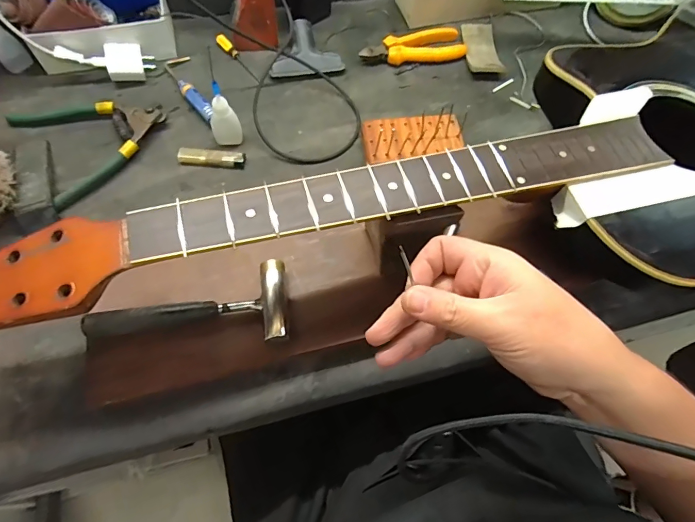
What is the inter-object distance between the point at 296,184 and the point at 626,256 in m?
0.28

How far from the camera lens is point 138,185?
48.4 cm

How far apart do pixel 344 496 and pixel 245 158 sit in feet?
1.35

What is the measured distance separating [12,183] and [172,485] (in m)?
0.94

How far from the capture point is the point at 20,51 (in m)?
0.54

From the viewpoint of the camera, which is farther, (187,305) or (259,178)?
(259,178)

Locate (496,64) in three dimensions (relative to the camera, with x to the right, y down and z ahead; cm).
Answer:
(21.5, -28.5, 58.5)

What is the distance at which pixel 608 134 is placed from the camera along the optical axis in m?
0.38

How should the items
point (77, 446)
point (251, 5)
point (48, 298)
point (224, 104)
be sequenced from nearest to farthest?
point (48, 298) → point (77, 446) → point (224, 104) → point (251, 5)

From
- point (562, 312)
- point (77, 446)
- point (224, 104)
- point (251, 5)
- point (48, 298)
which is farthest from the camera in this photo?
point (251, 5)

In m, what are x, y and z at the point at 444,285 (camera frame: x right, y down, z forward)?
(0.071, 0.018, 0.297)

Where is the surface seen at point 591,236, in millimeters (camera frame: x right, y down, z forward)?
(209, -21, 347)

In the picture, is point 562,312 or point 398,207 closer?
point 562,312

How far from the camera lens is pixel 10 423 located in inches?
14.15

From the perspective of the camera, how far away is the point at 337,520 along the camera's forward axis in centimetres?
43.8

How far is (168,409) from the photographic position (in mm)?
368

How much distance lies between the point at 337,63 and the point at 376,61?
59 millimetres

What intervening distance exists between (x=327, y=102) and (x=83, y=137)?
31.6 cm

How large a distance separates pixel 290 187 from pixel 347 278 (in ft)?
0.41

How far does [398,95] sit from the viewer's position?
570mm

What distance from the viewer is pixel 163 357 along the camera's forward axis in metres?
0.36

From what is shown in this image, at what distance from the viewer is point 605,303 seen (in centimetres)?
43.0
